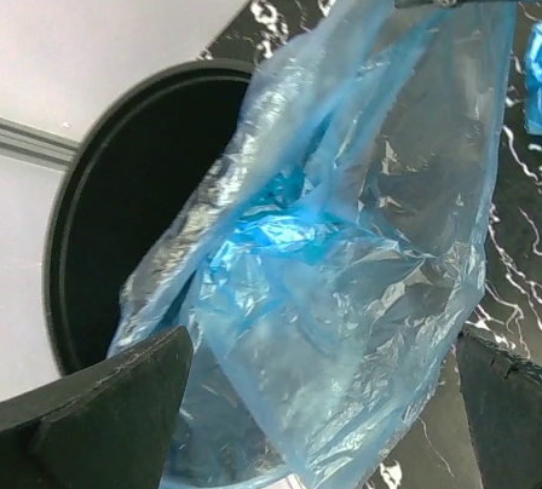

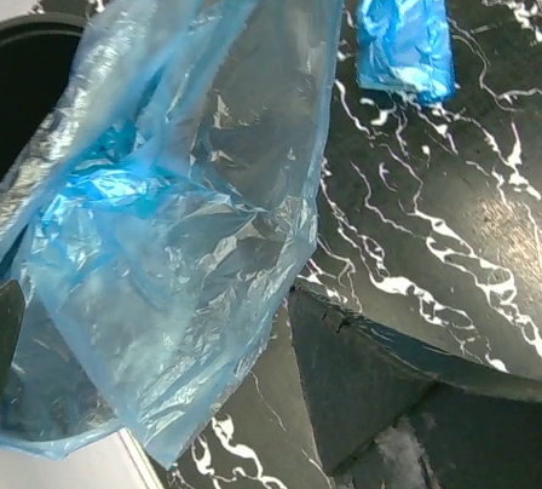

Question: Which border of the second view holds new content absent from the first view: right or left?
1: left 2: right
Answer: 2

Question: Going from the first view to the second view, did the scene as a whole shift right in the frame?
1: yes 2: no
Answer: 2

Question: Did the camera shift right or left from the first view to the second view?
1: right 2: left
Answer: 1

